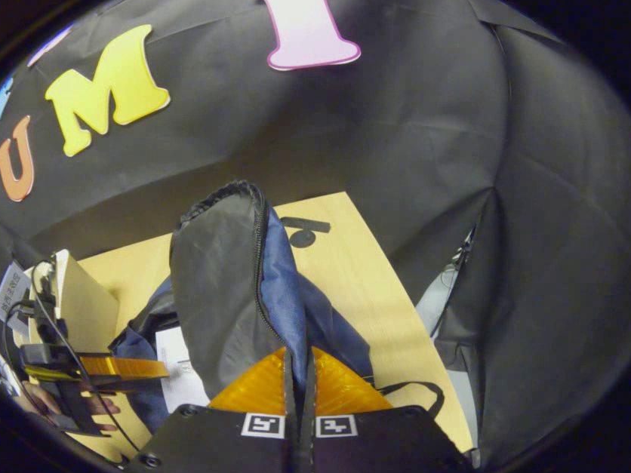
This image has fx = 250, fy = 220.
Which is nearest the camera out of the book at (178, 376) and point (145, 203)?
The book at (178, 376).
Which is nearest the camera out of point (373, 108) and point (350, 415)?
Point (350, 415).
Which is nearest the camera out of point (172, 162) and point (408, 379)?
Point (408, 379).
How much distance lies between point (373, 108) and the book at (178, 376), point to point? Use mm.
653 millimetres.
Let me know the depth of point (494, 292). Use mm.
663 millimetres.
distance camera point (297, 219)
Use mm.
580 millimetres.
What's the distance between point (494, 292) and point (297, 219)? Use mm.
697 millimetres.
